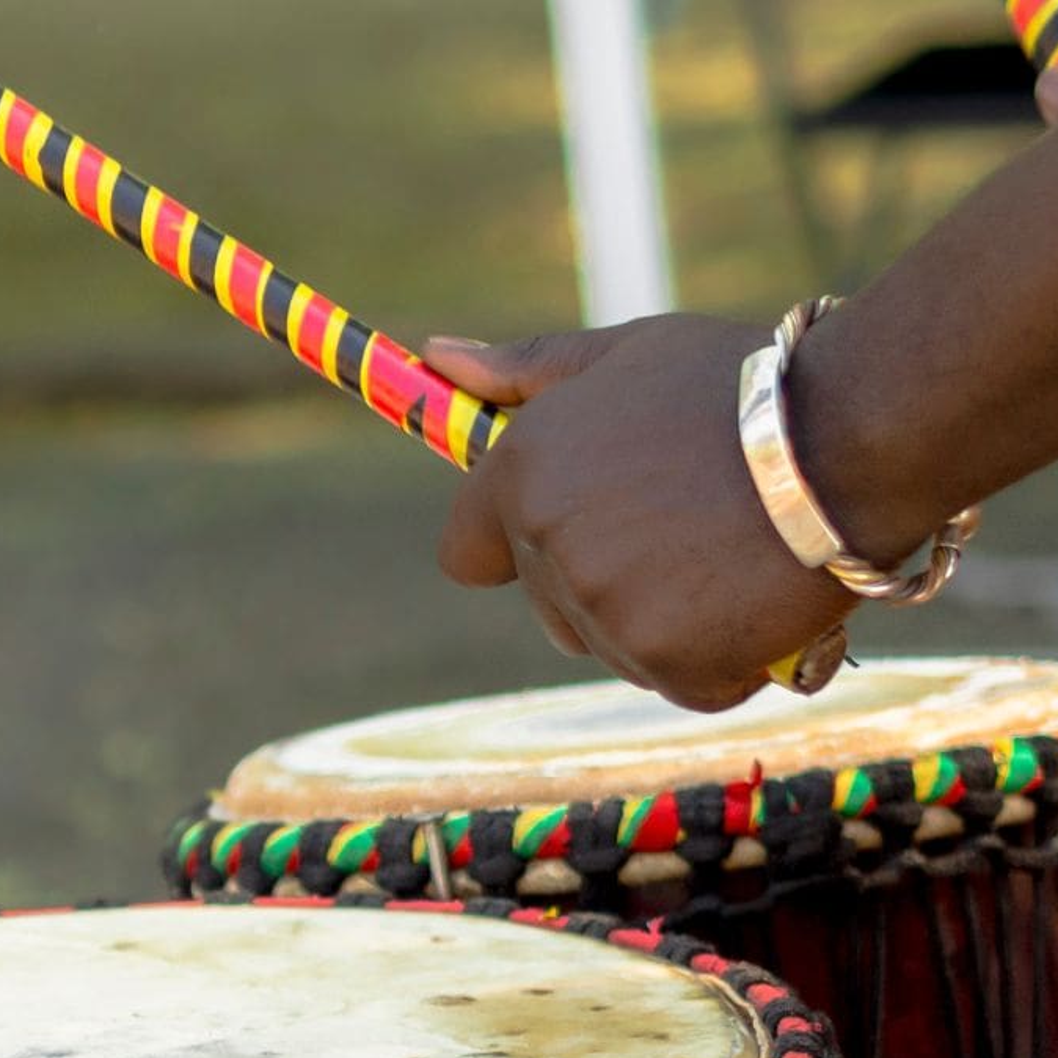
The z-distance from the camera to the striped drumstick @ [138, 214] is 1.58 m.
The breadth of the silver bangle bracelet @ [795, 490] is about 0.07 m.
